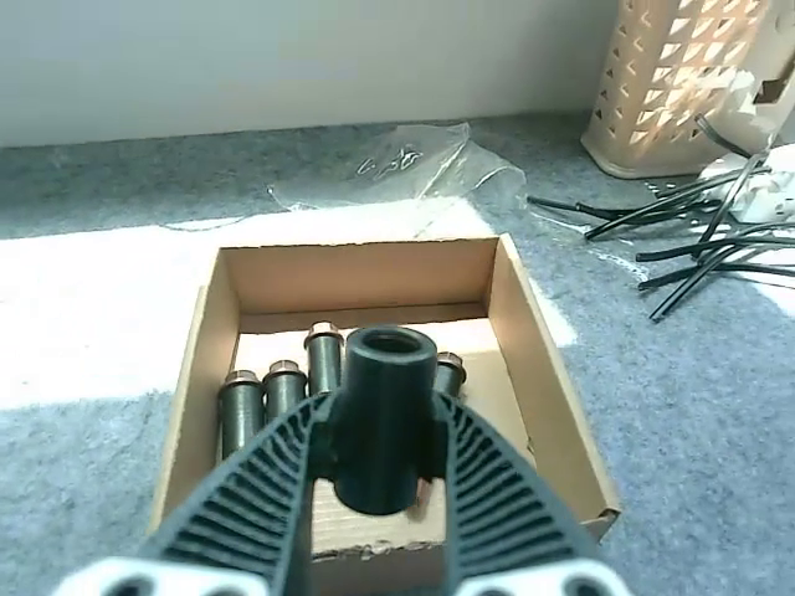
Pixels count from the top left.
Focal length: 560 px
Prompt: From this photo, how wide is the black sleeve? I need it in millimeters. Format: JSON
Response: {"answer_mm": 21}

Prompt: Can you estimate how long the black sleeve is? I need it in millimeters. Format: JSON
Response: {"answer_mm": 40}

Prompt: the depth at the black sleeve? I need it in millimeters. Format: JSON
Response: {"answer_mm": 106}

